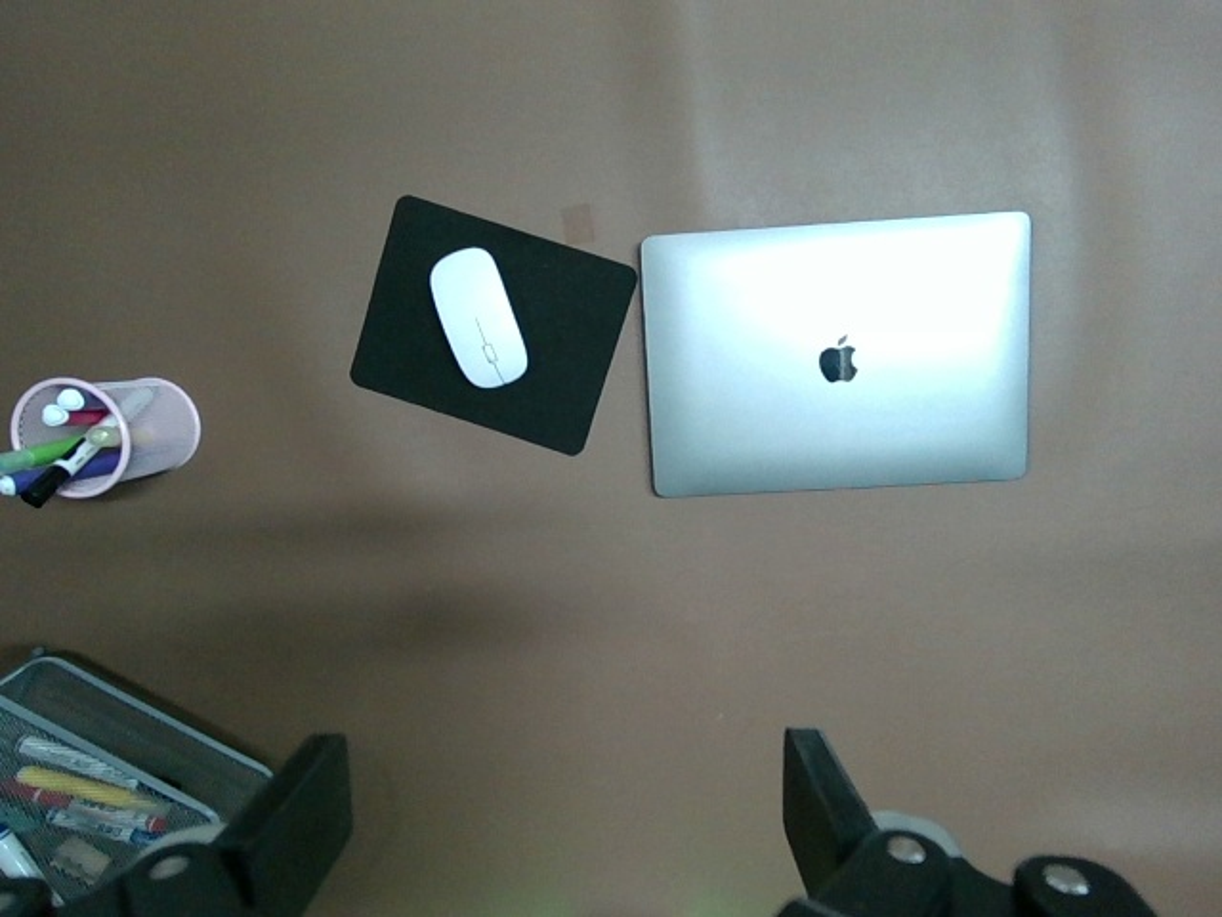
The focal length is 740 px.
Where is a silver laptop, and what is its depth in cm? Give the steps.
Position in the image: (846, 354)
Edges: (648, 366), (1028, 344)
Apparent size = sqrt((1028 - 648)**2 + (366 - 344)**2) = 381 px
True size ~ 30.0 cm
Distance from the camera = focal length * true size / apparent size = 740 * 30.0 / 381 = 58.3 cm
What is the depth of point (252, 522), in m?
0.650
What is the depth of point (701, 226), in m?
0.589
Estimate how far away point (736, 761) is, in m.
0.654
